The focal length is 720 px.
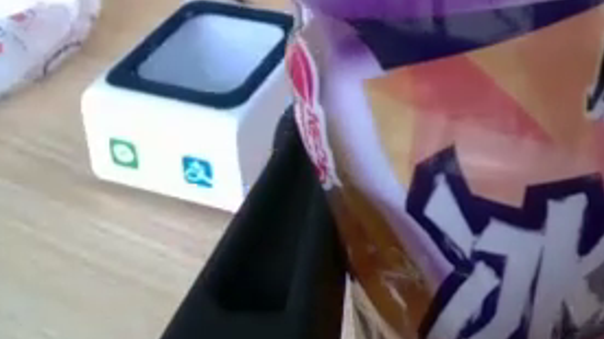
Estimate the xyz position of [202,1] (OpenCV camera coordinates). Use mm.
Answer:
(-59, -103, 452)

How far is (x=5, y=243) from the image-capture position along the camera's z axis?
1.326 ft

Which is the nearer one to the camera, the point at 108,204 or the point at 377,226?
the point at 377,226

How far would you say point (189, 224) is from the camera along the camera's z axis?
39.7 cm

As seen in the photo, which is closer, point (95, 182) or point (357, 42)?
point (357, 42)

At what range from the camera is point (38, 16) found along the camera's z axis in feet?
1.75

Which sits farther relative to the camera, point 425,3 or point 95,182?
point 95,182

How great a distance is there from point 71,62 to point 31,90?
0.04m

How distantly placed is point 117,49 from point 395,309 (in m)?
0.50

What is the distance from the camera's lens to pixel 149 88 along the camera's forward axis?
0.40 meters

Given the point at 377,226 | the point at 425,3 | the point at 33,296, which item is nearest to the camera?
the point at 425,3

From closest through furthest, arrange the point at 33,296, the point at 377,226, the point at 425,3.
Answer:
the point at 425,3, the point at 377,226, the point at 33,296

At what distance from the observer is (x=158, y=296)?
0.36 m

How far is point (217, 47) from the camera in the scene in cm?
41.6

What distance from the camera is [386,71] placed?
69mm

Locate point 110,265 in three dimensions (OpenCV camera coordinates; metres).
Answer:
(-0.091, 0.047, 0.382)

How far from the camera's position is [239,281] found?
0.09 m

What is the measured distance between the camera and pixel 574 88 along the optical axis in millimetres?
63

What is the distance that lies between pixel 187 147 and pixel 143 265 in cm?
6.1

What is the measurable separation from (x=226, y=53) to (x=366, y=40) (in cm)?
34.8

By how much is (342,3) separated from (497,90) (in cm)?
1.7

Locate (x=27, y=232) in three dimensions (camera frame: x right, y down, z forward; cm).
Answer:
(-13.8, 3.2, 40.9)

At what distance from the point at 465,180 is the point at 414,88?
11 mm
